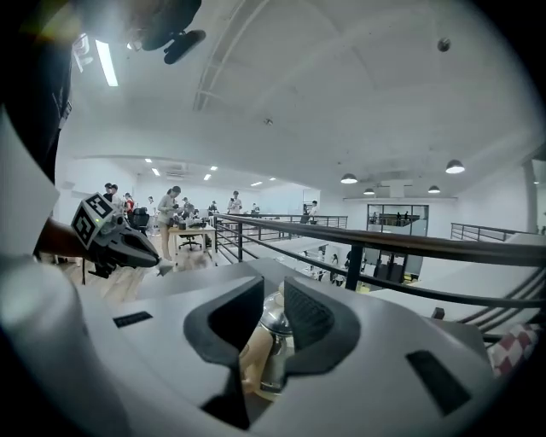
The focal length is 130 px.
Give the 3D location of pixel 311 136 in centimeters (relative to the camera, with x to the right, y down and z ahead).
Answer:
(110.3, -228.0, 328.5)

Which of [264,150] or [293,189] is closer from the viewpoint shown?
[264,150]

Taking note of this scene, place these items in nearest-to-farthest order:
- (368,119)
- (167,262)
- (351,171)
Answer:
(167,262), (368,119), (351,171)

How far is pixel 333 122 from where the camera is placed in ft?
8.730

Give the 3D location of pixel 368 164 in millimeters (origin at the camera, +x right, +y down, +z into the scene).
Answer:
(3734, -2055, 4217)

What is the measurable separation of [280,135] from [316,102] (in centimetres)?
130.3

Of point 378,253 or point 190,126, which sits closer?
point 190,126

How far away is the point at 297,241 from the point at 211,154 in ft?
12.440

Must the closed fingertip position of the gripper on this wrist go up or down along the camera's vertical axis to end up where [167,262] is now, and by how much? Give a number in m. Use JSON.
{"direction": "down", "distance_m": 0.044}

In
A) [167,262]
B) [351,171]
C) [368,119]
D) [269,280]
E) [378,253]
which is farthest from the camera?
[378,253]

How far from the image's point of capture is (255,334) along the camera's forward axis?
0.474 feet

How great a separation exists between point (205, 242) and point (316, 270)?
4.626m

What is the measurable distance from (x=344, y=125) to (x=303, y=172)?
2153 mm

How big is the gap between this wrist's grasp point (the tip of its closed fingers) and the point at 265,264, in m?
0.785

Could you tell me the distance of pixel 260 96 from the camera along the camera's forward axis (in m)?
2.105

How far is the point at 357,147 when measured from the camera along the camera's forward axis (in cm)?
342.2

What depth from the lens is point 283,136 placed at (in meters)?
3.308

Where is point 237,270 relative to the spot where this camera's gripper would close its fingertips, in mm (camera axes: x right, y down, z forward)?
(-203, 269, 606)

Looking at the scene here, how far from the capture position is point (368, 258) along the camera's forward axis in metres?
6.030

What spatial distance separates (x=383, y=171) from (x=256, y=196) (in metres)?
5.872

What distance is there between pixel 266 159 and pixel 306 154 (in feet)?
4.563

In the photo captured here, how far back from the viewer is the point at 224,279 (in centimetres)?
60.4

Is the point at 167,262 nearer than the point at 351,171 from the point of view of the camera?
Yes

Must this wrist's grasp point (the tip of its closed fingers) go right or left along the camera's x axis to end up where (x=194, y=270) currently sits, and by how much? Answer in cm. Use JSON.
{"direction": "left", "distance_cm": 45.5}

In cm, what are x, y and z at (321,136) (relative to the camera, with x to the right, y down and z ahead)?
(137.5, -228.5, 324.8)

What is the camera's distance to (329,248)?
7269 millimetres

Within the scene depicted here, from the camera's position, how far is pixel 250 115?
8.513 feet
